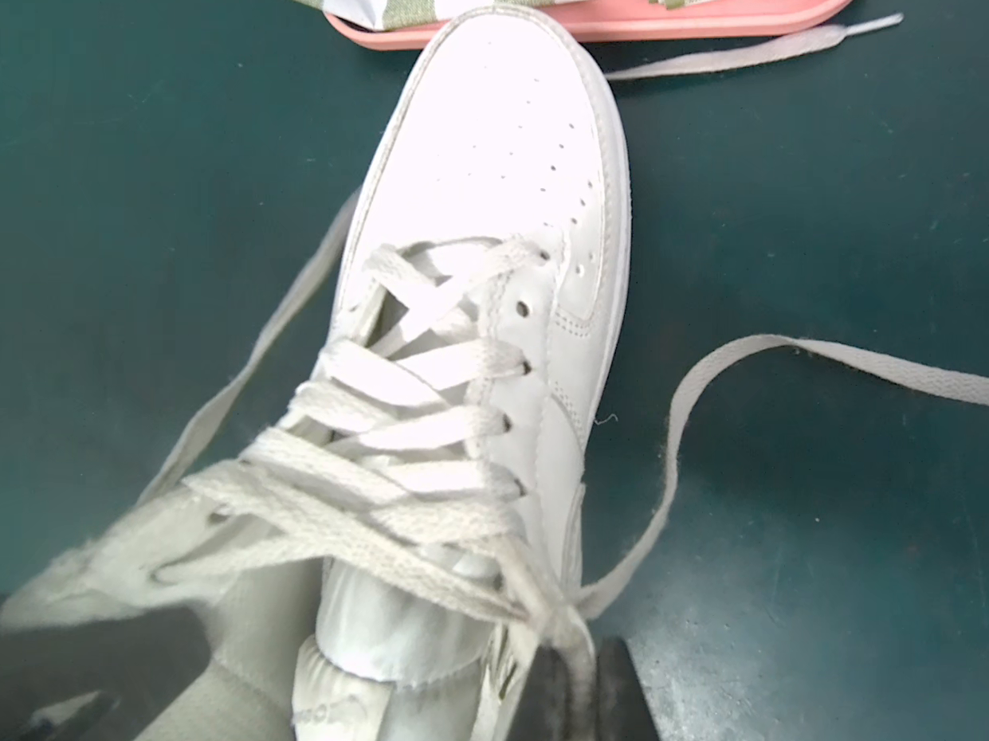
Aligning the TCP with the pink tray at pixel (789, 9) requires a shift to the right.
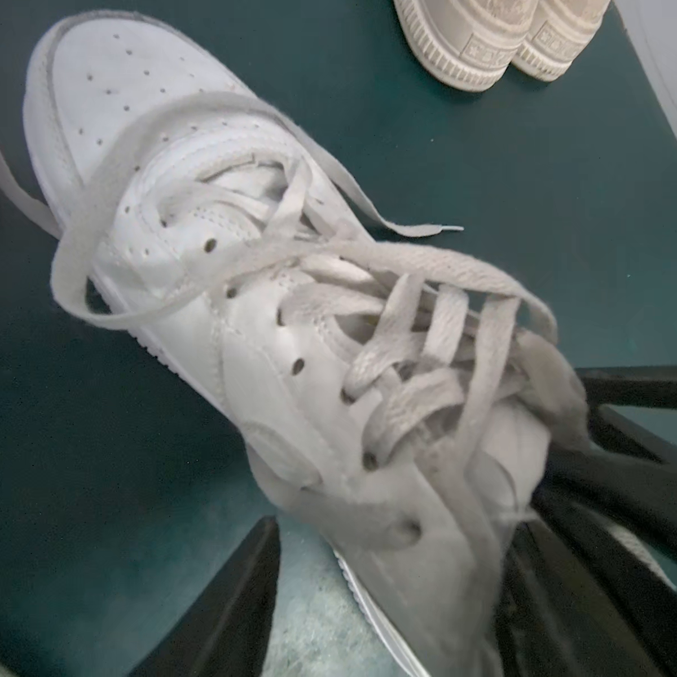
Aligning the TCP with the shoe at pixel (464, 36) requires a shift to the right.
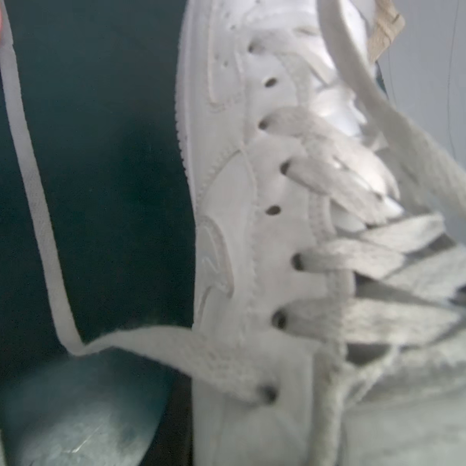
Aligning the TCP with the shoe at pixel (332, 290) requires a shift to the right.
